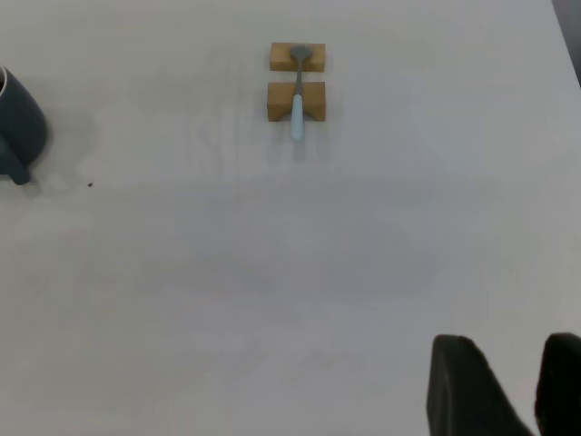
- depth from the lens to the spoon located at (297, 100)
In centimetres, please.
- It's roughly 56.1 cm from the lens.
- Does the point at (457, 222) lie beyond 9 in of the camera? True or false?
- true
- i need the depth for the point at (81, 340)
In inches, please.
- I'd estimate 18.7 in.
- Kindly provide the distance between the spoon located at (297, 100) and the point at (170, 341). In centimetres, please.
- It's about 26.6 cm.
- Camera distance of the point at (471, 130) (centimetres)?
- Approximately 57.5 cm.
